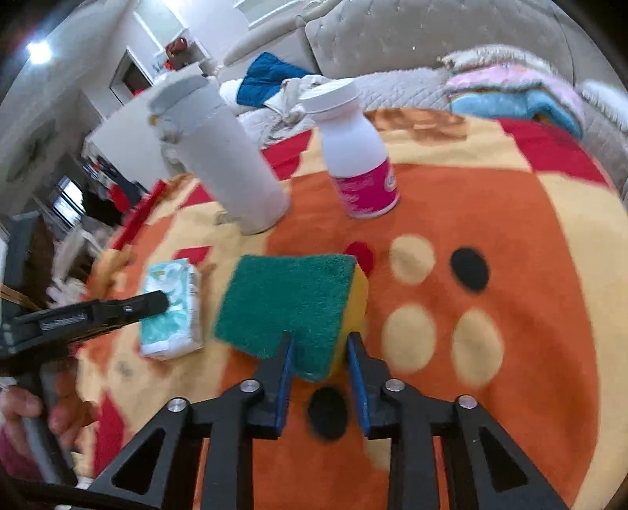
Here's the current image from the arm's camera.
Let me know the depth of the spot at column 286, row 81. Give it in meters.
Approx. 0.877 metres
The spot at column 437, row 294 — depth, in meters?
Approx. 0.129 metres
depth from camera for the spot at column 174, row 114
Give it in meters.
Approx. 0.132 metres
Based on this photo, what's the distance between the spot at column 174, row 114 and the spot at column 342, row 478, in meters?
Approx. 0.267 metres
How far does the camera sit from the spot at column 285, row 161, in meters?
Approx. 0.307 metres
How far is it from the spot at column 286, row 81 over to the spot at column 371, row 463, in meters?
Approx. 1.319 metres
